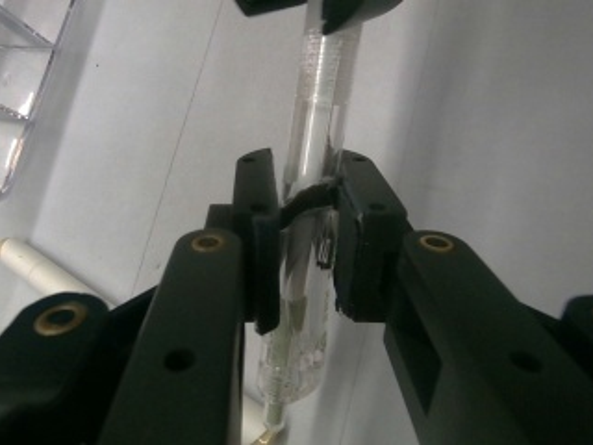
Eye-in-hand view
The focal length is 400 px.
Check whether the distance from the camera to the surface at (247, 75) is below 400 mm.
Yes.
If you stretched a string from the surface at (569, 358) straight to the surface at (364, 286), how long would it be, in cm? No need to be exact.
4 cm.
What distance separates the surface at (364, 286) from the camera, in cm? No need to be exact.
9 cm.
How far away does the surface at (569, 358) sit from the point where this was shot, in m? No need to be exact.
0.05 m.
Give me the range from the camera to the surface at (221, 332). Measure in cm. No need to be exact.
6 cm.
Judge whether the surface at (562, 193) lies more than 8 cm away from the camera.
Yes.
